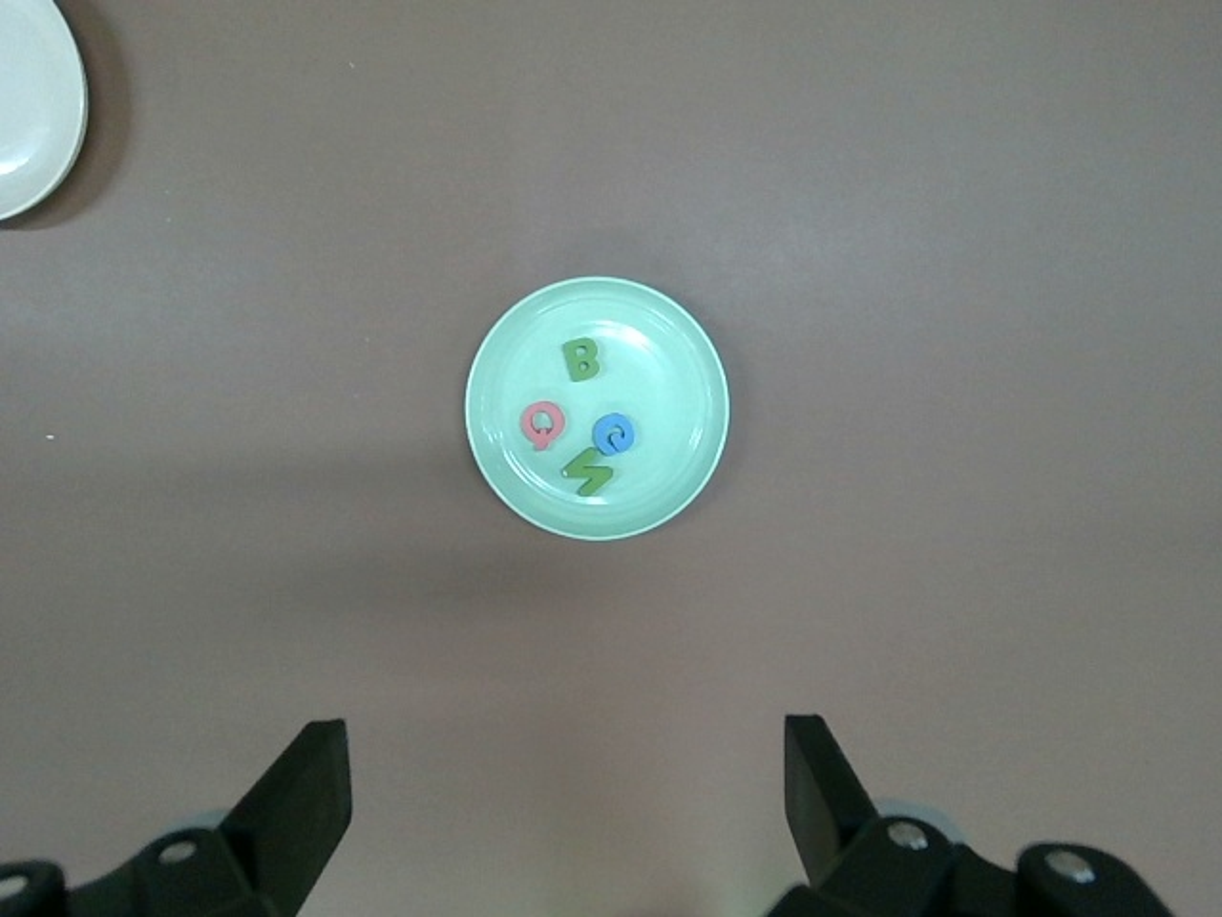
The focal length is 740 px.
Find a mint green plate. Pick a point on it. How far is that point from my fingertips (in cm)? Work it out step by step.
Where the fingertips would meet: at (566, 730), depth ≈ 16.4 cm
Mint green plate: at (596, 383), depth ≈ 57.5 cm
Ahead = object depth − fingertip depth = 57.5 − 16.4 = 41.1 cm
Right of the fingertips ≈ -0.4 cm
Down from the fingertips ≈ -12.1 cm
Straight-line distance = √(ahead² + right² + down²) = √(41.1² + (-0.4)² + (-12.1)²) = 42.8 cm
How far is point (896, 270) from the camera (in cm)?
56.0
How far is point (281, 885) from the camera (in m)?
0.119
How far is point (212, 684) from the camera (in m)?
0.625
